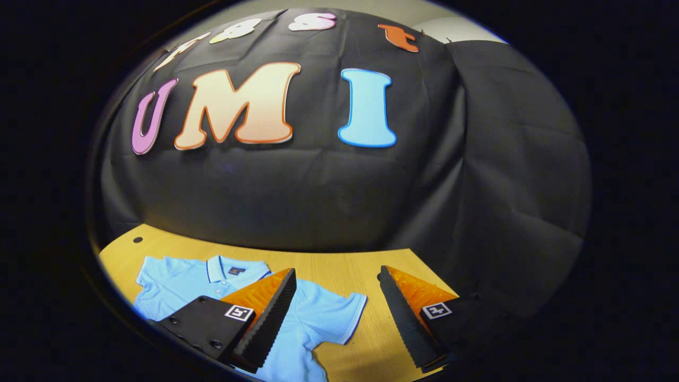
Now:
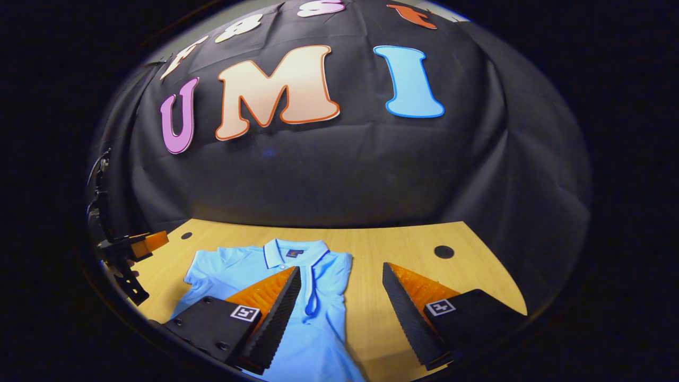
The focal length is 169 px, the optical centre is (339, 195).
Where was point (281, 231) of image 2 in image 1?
[225, 248]
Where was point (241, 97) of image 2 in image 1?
[205, 108]
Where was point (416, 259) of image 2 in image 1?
[358, 284]
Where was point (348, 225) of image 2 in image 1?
[290, 248]
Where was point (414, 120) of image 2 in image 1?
[364, 149]
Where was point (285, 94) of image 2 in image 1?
[245, 111]
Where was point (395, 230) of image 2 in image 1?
[337, 256]
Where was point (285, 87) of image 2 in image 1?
[247, 103]
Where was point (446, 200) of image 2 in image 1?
[391, 229]
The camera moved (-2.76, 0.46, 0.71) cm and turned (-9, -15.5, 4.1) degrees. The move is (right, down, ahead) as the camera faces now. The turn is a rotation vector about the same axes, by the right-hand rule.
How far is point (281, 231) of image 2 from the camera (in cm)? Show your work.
In image 1: (225, 248)
Lens distortion: too large to triangulate
Depth: about 48.7 cm
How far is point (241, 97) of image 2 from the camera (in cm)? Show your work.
In image 1: (205, 108)
Lens distortion: too large to triangulate
Depth: about 32.4 cm
